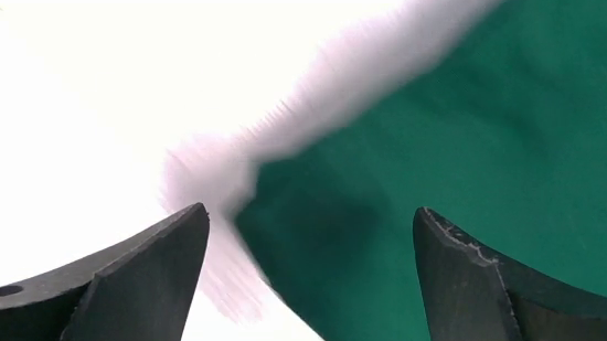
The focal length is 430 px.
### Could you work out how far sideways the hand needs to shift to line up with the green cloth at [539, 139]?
Right by 11.1 centimetres.

